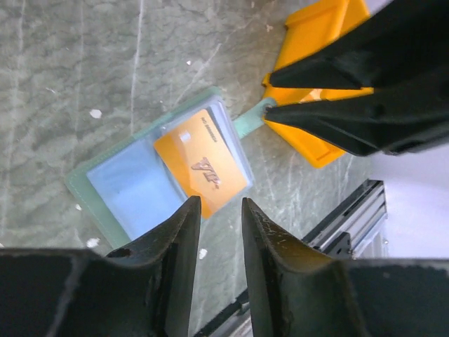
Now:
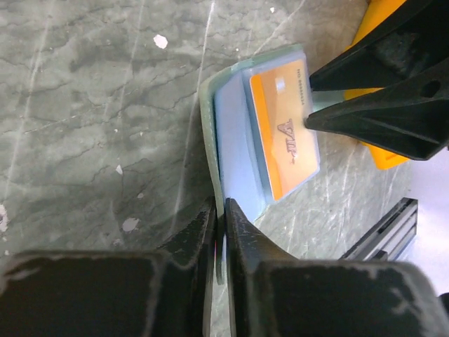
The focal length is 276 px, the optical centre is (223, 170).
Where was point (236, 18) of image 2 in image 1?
[157, 79]
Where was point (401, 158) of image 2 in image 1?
[331, 155]
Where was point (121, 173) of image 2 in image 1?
[79, 209]
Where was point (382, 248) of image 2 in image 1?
[346, 230]
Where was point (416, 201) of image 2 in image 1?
[382, 182]
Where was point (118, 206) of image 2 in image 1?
[81, 231]
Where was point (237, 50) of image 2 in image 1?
[161, 101]
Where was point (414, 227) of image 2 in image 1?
[384, 205]
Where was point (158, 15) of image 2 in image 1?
[91, 96]
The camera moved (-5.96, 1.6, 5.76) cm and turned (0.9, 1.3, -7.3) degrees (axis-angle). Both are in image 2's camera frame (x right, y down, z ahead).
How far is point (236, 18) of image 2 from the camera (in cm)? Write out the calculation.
In image 1: (157, 79)
Lens distortion: small
Without the rotation = (157, 79) rotated by (-0.9, -1.3, 7.3) degrees = (163, 75)
Shift in x = 163 - 236 = -73 px
Pixels from centre = 163 - 223 = -60 px
Depth = (focal length * move right - pixels from centre * move ahead) / shift = (276 * (-5.96) - (-60) * 5.76) / (-73) = (-1644.96 - (-345.6)) / (-73) = -1299.36 / (-73) = 17.8 cm
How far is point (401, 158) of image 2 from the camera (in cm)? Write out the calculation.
In image 1: (331, 155)
Lens distortion: small
Without the rotation = (331, 155) rotated by (-0.9, -1.3, 7.3) degrees = (325, 173)
Shift in x = 325 - 401 = -76 px
Pixels from centre = 325 - 223 = 102 px
Depth = (focal length * move right - pixels from centre * move ahead) / shift = (276 * (-5.96) - 102 * 5.76) / (-76) = (-1644.96 - 587.52) / (-76) = -2232.48 / (-76) = 29.4 cm
